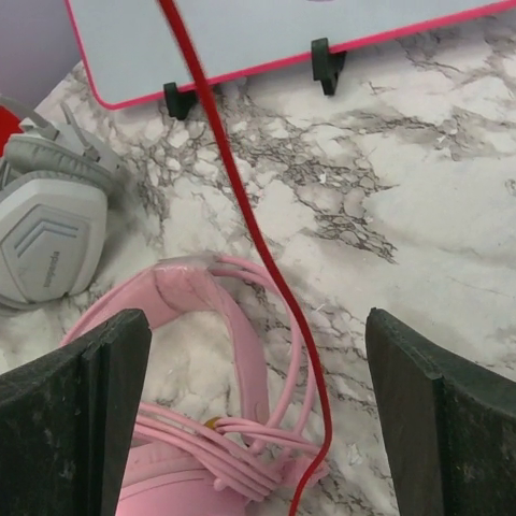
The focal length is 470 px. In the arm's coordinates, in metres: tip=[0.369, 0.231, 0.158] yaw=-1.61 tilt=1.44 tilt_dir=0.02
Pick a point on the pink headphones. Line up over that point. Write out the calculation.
Pink headphones: at (197, 473)
Going straight down, the gripper lands at: (366, 417)
Gap right in the image ≈ -0.065 m
Gap up in the image ≈ -0.033 m
Image right, in the arm's axes = (cos(yaw), sin(yaw)) = (cos(-1.61), sin(-1.61)) = (-0.039, -0.999)
Image up, in the arm's axes = (-sin(yaw), cos(yaw)) = (0.999, -0.039)
Move = gap right * image right + gap up * image up = -0.065 * (-0.039, -0.999) + (-0.033) * (0.999, -0.039) = (-0.030, 0.066) m
Target = tip + move = (0.369, 0.231) + (-0.030, 0.066) = (0.339, 0.297) m
Length of the move = sqrt((-0.030)^2 + 0.066^2) = 0.072 m
Lined up to begin with (within 0.02 m)? 0.072 >= 0.02, so no
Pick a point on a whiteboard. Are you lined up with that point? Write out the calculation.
Whiteboard: at (251, 34)
Going straight down, the gripper lands at: (366, 417)
Gap right in the image ≈ -0.048 m
Gap up in the image ≈ 0.305 m
Image right, in the arm's axes = (cos(yaw), sin(yaw)) = (cos(-1.61), sin(-1.61)) = (-0.039, -0.999)
Image up, in the arm's axes = (-sin(yaw), cos(yaw)) = (0.999, -0.039)
Move = gap right * image right + gap up * image up = -0.048 * (-0.039, -0.999) + 0.305 * (0.999, -0.039) = (0.307, 0.036) m
Target = tip + move = (0.369, 0.231) + (0.307, 0.036) = (0.676, 0.267) m
Length of the move = sqrt(0.307^2 + 0.036^2) = 0.309 m
Lined up (within 0.02 m)? 0.309 >= 0.02, so no
